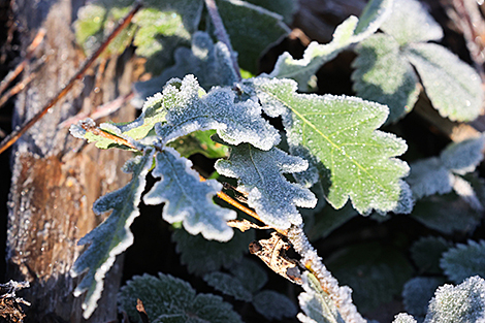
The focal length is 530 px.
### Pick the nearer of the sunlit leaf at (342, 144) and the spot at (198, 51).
the sunlit leaf at (342, 144)

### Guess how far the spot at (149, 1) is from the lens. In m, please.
about 0.276 metres

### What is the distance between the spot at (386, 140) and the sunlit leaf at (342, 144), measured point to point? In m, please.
about 0.017 metres

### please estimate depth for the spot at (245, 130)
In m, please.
about 0.189 metres

